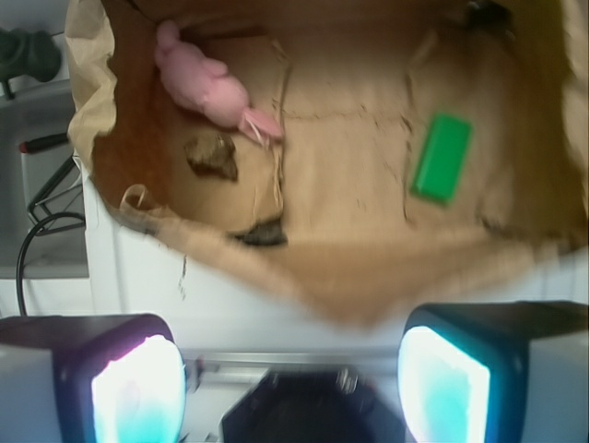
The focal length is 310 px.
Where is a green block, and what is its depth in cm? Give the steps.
Position in the image: (441, 158)
Endpoints: (421, 152), (463, 165)
Size in pixels = √((463 − 421)² + (165 − 152)²) = 44 px
Physical size ≈ 3.6 cm
Depth = focal length × physical size ÷ size in pixels = 310 × 3.6 ÷ 44 = 25.4 cm
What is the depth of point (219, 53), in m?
0.25
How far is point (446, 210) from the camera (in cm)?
24.4
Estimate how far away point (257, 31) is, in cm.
24.8
